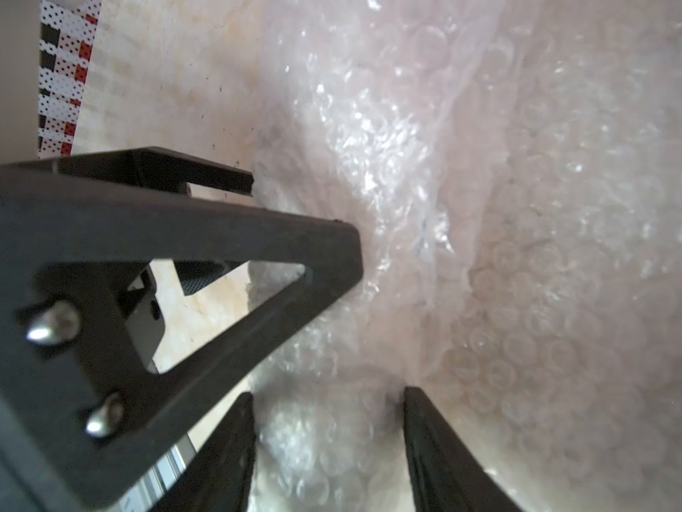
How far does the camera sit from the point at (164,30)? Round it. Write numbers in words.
twenty-five centimetres
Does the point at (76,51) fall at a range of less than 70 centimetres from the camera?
yes
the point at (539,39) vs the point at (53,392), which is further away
the point at (539,39)
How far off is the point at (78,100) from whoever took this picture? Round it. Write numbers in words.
forty-one centimetres
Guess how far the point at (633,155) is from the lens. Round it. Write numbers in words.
nine centimetres
